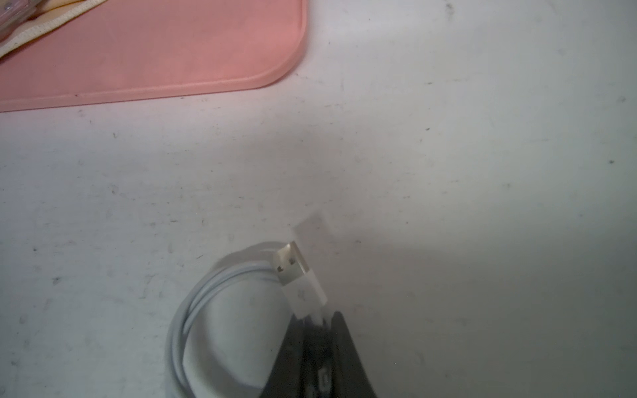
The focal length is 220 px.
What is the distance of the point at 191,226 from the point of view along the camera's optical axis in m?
0.116

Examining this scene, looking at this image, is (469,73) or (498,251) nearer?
(498,251)

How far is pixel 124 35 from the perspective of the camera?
5.93 inches

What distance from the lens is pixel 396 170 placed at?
114 millimetres

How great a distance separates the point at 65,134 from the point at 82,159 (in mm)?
23

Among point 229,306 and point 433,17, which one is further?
point 433,17

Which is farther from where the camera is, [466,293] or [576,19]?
[576,19]

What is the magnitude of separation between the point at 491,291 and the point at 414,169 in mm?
60

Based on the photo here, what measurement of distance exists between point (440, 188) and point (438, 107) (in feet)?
0.141

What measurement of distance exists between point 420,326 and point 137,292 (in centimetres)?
13.5

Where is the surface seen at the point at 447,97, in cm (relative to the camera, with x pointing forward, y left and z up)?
(12.1, -7.1, 5.1)

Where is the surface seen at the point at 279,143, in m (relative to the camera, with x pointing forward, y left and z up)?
(0.123, 0.020, 0.027)

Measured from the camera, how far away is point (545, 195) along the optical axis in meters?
0.104

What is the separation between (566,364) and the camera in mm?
88

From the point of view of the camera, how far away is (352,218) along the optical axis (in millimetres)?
110

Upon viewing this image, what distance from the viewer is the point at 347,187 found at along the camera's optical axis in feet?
0.374

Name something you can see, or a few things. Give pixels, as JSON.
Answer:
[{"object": "coiled white cable", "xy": [192, 310]}]

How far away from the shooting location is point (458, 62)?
0.126 meters
